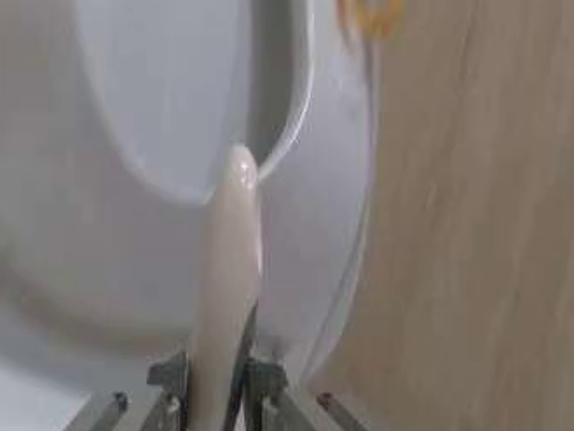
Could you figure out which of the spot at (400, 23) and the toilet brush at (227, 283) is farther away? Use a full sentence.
Between the spot at (400, 23) and the toilet brush at (227, 283), the greater distance from the camera belongs to the spot at (400, 23).
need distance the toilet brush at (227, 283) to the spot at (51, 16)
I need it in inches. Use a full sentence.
The Euclidean distance from the toilet brush at (227, 283) to the spot at (51, 16) measures 6.6 inches.
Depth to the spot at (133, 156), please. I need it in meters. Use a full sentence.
The distance between the lens and the spot at (133, 156) is 0.325 meters.
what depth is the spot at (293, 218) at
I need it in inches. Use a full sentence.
The spot at (293, 218) appears at a camera distance of 16.9 inches.
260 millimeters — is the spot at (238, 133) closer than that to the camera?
No
